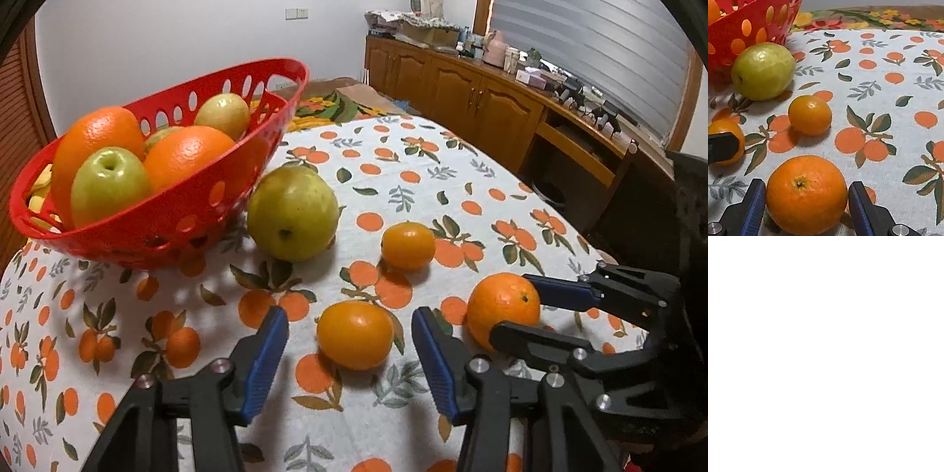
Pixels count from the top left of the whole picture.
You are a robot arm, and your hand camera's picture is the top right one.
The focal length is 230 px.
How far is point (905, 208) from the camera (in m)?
0.129
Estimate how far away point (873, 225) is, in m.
0.083
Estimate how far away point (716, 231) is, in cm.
7.5
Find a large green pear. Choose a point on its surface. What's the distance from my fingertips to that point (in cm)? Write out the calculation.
Where the fingertips would meet: pixel (809, 189), depth ≈ 12.9 cm
Large green pear: pixel (764, 71), depth ≈ 20.1 cm
Ahead = object depth − fingertip depth = 20.1 − 12.9 = 7.2 cm
Right of the fingertips ≈ -4.1 cm
Down from the fingertips ≈ -8.7 cm
Straight-line distance = √(ahead² + right² + down²) = √(7.2² + (-4.1)² + (-8.7)²) = 12.0 cm
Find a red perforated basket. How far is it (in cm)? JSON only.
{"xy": [710, 55], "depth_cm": 21.3}
